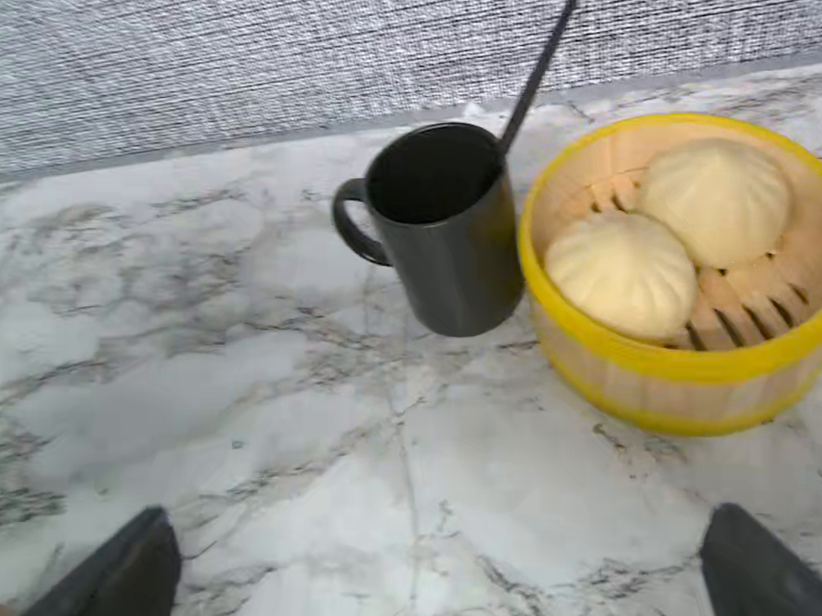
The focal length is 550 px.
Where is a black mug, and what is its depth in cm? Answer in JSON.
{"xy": [436, 194], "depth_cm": 34.6}
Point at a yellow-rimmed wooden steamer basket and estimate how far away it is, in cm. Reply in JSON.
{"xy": [718, 381], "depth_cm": 23.5}
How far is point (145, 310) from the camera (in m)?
0.440
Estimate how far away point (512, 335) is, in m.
0.340
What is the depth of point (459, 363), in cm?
33.6
